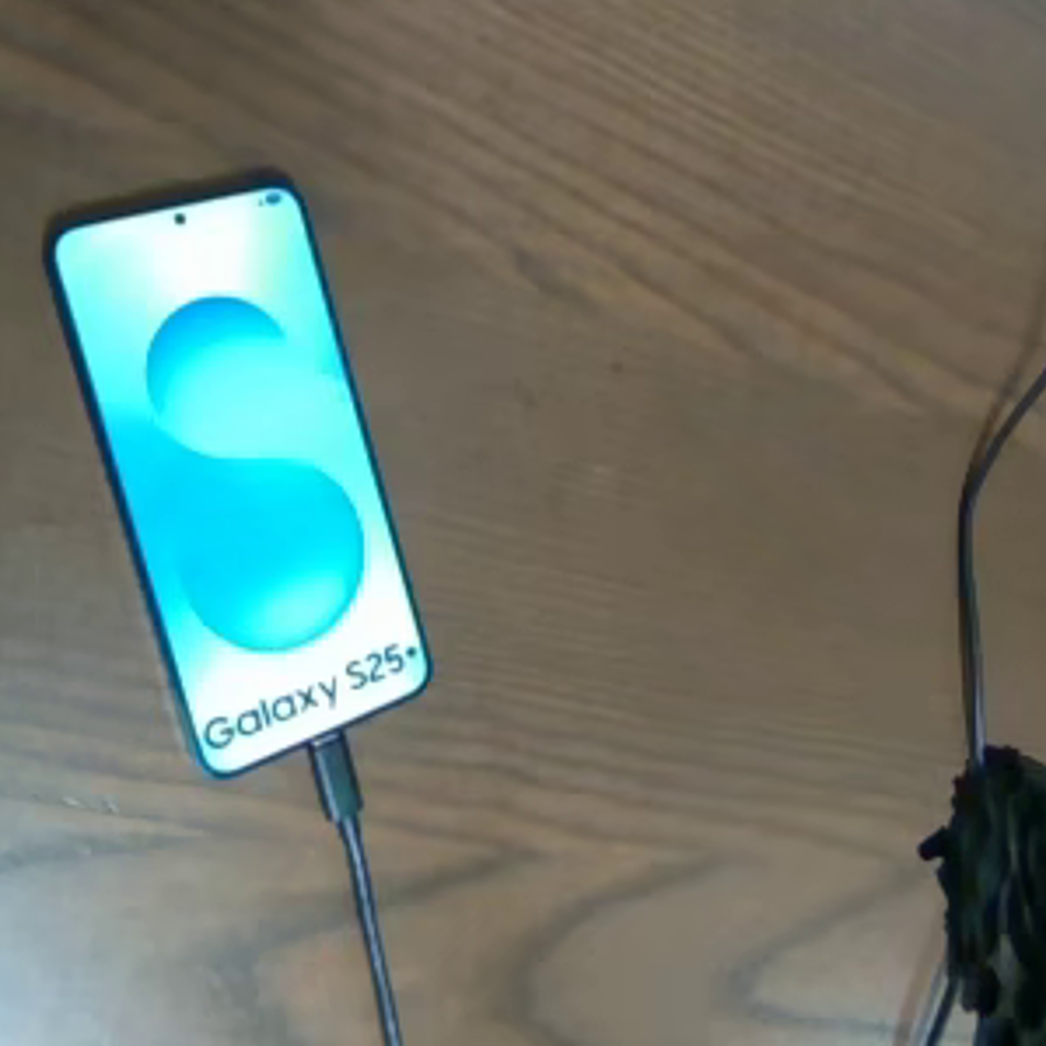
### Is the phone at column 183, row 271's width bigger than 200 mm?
no

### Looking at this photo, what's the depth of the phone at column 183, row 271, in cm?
31.1

